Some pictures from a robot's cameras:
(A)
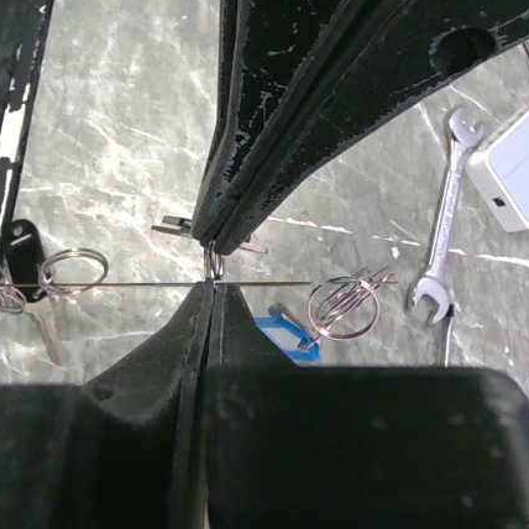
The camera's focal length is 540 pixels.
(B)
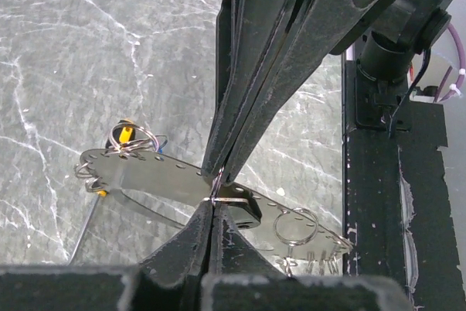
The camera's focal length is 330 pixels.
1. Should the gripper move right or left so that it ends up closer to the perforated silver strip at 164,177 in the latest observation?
left
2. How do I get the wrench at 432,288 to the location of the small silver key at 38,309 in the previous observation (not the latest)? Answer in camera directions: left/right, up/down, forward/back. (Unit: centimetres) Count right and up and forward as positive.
-25.1, -0.2, -8.7
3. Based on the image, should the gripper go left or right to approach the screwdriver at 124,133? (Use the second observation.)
left
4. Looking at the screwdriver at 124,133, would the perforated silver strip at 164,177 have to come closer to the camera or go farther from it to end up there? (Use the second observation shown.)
farther
